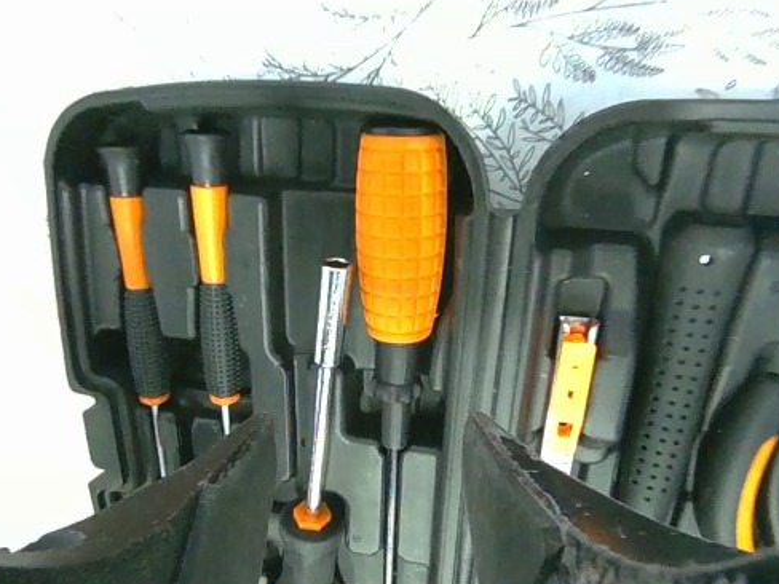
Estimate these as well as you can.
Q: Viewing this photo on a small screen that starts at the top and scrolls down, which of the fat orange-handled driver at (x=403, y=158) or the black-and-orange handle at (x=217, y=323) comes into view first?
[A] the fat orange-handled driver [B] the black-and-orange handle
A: A
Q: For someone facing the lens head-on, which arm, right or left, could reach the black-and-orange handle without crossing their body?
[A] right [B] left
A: A
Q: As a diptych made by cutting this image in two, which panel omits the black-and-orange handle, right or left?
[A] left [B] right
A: B
